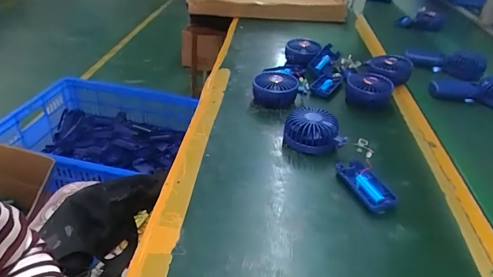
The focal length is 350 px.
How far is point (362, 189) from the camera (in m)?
0.477
